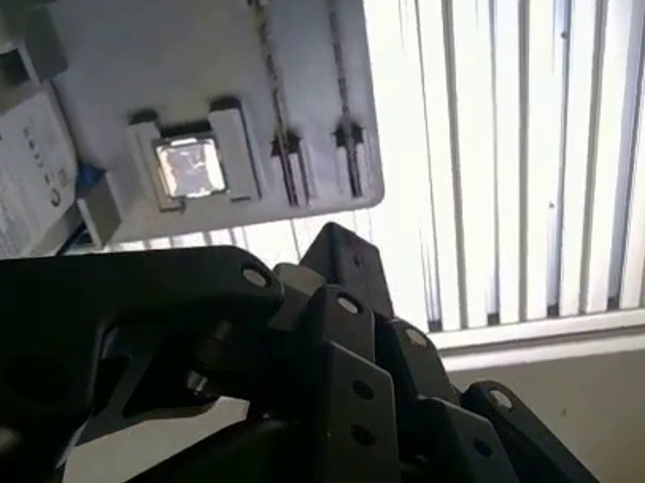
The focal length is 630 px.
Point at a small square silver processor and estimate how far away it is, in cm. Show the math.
Pixel: (189, 161)
Endpoints: (183, 139), (198, 198)
Apparent size = sqrt((198 - 183)^2 + (198 - 139)^2) = 61 px
Real size ≈ 3.4 cm
Depth = focal length * real size / apparent size = 630 * 3.4 / 61 = 35.1 cm
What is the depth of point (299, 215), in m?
0.376
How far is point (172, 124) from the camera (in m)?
0.348
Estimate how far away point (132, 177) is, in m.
0.365
